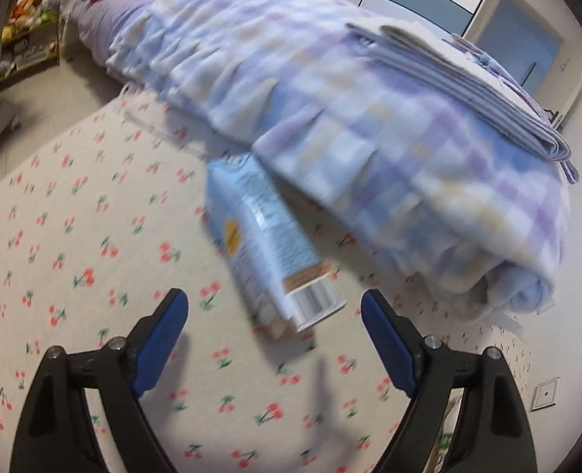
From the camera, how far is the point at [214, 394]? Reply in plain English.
The camera depth at the point at [214, 394] is 12.5 cm.
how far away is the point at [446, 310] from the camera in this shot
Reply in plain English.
The point at [446, 310] lies at roughly 22.9 cm from the camera.
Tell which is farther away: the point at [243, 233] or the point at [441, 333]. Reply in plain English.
Out of the point at [243, 233] and the point at [441, 333], the one further from the camera is the point at [441, 333].
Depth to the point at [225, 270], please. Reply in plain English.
The range from the camera to the point at [225, 270] is 17.3 cm.
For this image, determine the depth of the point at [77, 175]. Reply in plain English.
From where the picture was taken, the point at [77, 175] is about 15.8 cm away.
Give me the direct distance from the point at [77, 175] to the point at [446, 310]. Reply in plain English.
Measured in 3D, the distance from the point at [77, 175] to the point at [446, 310] is 40.4 cm.
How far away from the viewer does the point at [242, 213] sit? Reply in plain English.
The point at [242, 213] has a depth from the camera of 14.3 cm.
